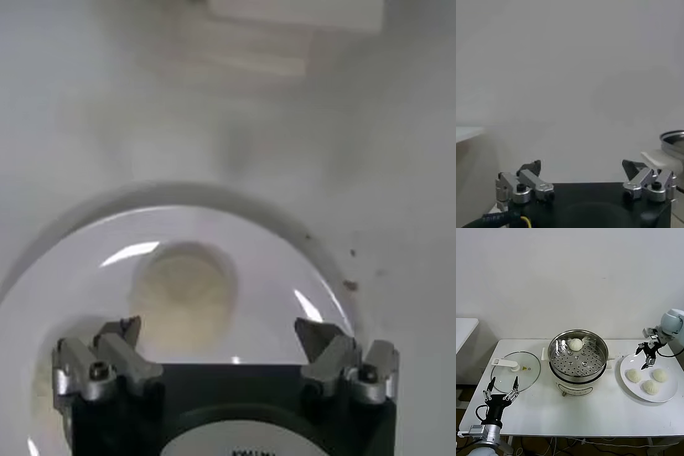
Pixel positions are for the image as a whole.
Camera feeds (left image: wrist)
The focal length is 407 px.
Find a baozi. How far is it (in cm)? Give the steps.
Position in the image: (184, 288)
Endpoints: (166, 355), (197, 242)
Apparent size = √((197 − 166)² + (355 − 242)²) = 117 px
Physical size ≈ 9.8 cm
Distance from the camera = focal length × physical size / apparent size = 407 × 9.8 / 117 = 34.1 cm
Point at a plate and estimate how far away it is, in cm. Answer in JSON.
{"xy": [36, 322], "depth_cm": 32.5}
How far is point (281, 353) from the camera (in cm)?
35.0
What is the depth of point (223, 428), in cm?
13.0
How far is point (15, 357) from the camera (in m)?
0.321
